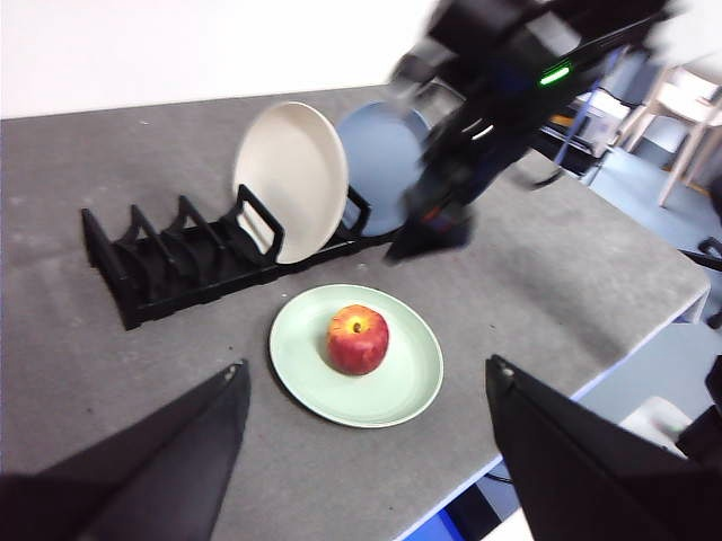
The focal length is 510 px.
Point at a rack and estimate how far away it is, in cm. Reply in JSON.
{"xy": [169, 265], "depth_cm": 61.1}
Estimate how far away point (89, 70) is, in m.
0.796
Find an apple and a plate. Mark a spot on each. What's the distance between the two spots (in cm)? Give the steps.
Apple: pixel (357, 338), depth ≈ 54.0 cm
Plate: pixel (401, 384), depth ≈ 58.3 cm
Offset in the image plane ≈ 7.6 cm
Depth offset = 58.3 − 54.0 = 4.3 cm
Distance = √(offset in the image plane² + depth offset²) = √(7.6² + 4.3²) = 8.7 cm
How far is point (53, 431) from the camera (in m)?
0.462
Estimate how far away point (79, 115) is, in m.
0.816
